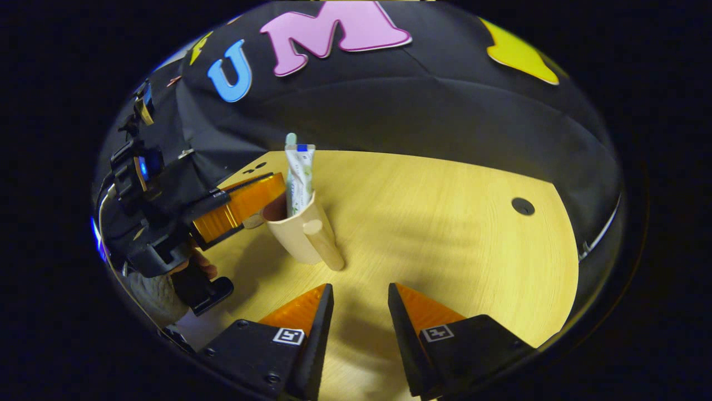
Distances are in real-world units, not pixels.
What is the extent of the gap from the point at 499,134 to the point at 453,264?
0.338 m

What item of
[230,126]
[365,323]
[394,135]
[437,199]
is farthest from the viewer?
[230,126]

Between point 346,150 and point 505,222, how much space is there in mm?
498

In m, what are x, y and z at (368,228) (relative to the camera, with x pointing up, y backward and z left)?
(-0.042, -0.286, -0.018)

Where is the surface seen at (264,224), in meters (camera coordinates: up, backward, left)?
(-0.047, -0.339, 0.195)

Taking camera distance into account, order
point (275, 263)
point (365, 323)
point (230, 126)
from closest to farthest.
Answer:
point (365, 323), point (275, 263), point (230, 126)

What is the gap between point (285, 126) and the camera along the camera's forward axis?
1.809 feet

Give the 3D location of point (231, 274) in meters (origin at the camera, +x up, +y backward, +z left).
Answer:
(-0.141, -0.241, 0.226)

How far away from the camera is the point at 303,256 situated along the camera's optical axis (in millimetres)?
232

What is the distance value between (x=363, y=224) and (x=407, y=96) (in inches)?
12.66

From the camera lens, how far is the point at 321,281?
219 millimetres

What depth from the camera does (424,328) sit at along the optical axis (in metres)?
0.074

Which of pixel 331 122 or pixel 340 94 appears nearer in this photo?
pixel 340 94

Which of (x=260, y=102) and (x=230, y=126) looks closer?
(x=260, y=102)

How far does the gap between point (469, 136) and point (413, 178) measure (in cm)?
18.4

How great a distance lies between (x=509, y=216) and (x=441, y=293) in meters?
0.205

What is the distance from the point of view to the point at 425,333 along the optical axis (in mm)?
66

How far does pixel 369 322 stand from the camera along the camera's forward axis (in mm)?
163

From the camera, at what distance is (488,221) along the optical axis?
23.9cm

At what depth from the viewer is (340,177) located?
1.421 feet

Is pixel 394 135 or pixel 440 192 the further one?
pixel 394 135

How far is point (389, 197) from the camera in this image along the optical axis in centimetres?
34.1
